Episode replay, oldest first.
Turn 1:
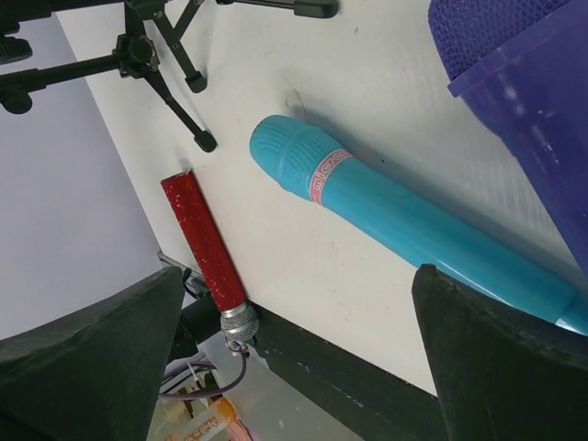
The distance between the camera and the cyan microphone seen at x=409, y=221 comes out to 20.6 cm.
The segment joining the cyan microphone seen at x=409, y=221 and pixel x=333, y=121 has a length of 9.0 cm.
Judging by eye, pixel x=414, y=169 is 22.1 cm from the camera.
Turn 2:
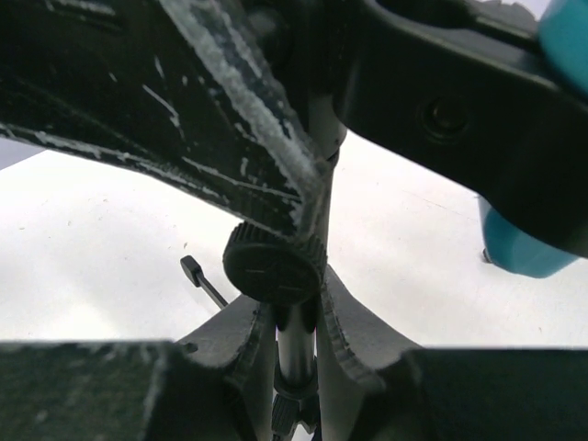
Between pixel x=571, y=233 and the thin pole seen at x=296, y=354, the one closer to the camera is pixel x=571, y=233.
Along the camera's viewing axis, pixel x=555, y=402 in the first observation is 6.6 cm out.
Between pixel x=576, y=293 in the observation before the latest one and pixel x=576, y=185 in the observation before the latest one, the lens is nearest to pixel x=576, y=185 in the observation before the latest one.
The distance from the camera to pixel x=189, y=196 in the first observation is 48.6 cm.
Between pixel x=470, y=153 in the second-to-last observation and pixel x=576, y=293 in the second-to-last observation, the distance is 7.7 cm.
